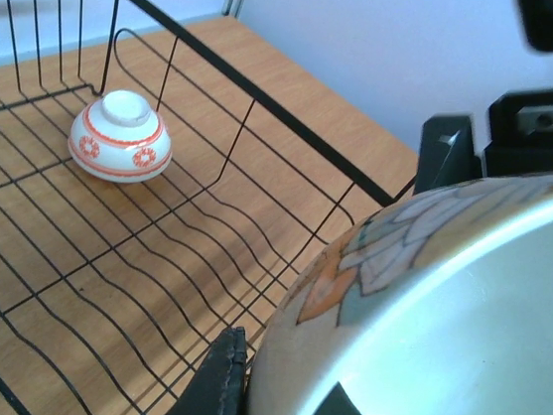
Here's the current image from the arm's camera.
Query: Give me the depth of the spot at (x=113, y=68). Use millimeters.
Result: 568 mm
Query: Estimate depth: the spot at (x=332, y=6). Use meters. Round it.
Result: 0.74 m
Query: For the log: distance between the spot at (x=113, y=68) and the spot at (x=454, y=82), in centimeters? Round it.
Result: 57 cm
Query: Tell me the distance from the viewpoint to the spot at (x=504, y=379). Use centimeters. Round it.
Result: 12 cm
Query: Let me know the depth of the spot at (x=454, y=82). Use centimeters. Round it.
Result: 70 cm
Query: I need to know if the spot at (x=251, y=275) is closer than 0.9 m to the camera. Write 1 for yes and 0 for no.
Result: 1
